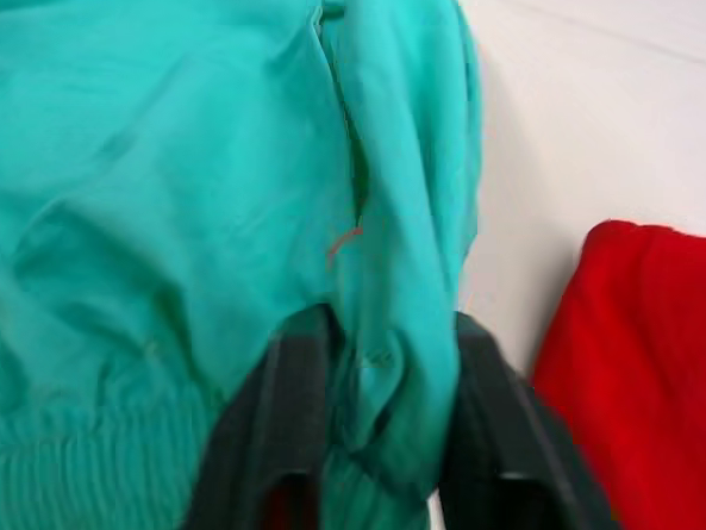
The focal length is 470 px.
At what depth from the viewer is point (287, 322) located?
0.272ft

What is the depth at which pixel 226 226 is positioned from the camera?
108mm

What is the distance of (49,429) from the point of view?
8.8 centimetres

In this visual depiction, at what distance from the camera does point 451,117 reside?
0.323 ft

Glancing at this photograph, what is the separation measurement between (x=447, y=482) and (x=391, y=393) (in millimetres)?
15

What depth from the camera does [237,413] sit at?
65 mm

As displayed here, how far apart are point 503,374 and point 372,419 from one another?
0.021 meters

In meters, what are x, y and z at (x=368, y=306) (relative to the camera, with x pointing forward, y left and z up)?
(0.078, -0.003, -0.007)

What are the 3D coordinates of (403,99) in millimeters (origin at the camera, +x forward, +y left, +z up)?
(91, -10, 32)

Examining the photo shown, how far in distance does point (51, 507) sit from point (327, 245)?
0.230 ft

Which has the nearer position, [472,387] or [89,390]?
[472,387]

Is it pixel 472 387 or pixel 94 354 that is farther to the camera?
pixel 94 354

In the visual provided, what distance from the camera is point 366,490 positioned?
76mm

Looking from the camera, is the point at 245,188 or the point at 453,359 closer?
the point at 453,359

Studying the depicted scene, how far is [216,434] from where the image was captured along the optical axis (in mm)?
65

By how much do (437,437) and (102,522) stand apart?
2.45 inches

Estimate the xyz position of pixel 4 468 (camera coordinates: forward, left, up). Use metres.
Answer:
(0.083, 0.064, -0.037)

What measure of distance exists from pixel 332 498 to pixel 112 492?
1.62 inches

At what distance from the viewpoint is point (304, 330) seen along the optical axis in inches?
3.05

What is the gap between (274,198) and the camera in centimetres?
11.4
